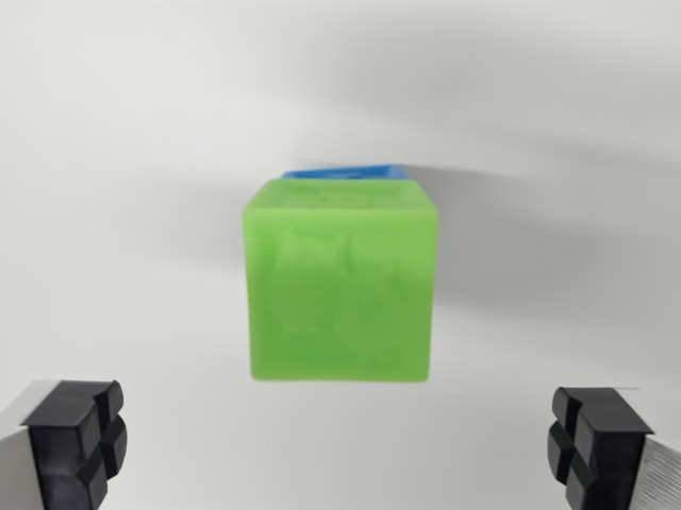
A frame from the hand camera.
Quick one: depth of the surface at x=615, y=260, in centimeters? 26.1 cm
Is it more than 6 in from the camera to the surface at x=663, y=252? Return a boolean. True
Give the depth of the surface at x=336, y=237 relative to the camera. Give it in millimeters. 150 mm
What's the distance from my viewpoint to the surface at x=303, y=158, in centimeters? 24.9 cm
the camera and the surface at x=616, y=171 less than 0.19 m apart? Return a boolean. False
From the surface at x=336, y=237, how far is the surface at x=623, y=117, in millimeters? 165 mm
